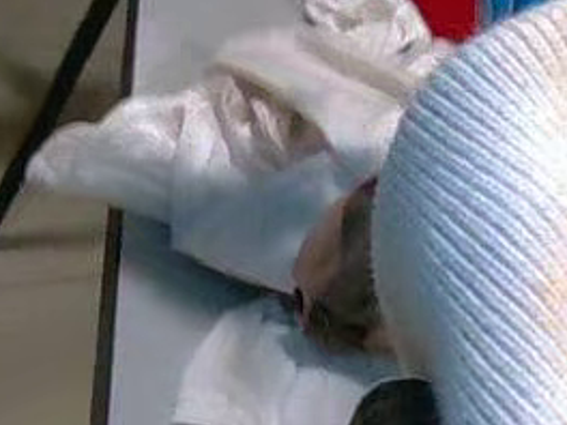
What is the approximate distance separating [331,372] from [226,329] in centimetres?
5.0

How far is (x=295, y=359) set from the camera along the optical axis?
1.216ft

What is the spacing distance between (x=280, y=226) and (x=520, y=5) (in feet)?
0.983

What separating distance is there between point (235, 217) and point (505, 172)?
32.6cm

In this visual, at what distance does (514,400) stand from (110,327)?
0.320 m

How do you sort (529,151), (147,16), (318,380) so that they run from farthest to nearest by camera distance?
1. (147,16)
2. (318,380)
3. (529,151)

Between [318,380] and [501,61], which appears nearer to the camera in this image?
[501,61]

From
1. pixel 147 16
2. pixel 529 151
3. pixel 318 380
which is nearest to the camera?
pixel 529 151

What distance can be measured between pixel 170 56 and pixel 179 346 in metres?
0.227

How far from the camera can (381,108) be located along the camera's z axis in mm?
421

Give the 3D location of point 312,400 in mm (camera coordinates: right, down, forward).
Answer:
(12, 78, 354)

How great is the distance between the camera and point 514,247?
0.208 ft

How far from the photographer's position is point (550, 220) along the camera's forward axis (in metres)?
0.063

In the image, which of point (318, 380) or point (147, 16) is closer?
point (318, 380)

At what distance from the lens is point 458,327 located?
0.064 meters

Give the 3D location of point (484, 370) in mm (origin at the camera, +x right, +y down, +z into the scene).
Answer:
(15, 12, 62)

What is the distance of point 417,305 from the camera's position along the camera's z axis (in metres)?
0.069

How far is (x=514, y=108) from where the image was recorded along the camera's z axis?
0.067 meters

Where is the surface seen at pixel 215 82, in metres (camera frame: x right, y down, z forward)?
(-0.036, -0.070, 0.496)

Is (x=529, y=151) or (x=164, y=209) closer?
(x=529, y=151)

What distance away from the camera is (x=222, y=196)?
15.98 inches

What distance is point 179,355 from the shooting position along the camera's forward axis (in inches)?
14.36

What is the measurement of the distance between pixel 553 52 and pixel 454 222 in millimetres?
16
